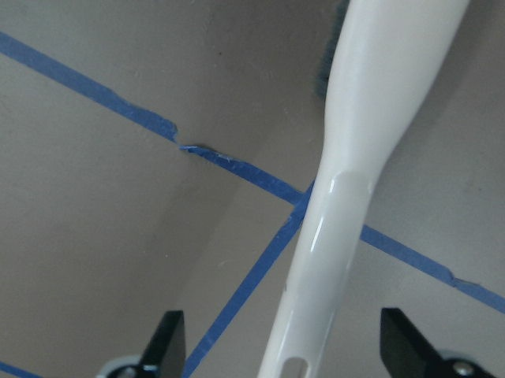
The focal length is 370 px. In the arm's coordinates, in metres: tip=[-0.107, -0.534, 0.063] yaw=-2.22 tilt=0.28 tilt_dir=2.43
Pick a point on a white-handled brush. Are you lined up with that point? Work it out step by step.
White-handled brush: at (395, 41)
Where the gripper would land: (281, 321)
Offset right in the picture ~ 0.039 m
Offset up in the picture ~ 0.114 m
Picture right, in the arm's axes = (cos(yaw), sin(yaw)) = (cos(-2.22), sin(-2.22)) = (-0.605, -0.797)
Picture up, in the arm's axes = (-sin(yaw), cos(yaw)) = (0.797, -0.605)
Move = offset right * picture right + offset up * picture up = 0.039 * (-0.605, -0.797) + 0.114 * (0.797, -0.605) = (0.067, -0.100) m
Goal = tip + move = (-0.107, -0.534) + (0.067, -0.100) = (-0.040, -0.634) m
Distance to move = sqrt(0.067**2 + (-0.100)**2) = 0.120 m
Lined up (within 0.02 m)? 0.120 >= 0.02, so no
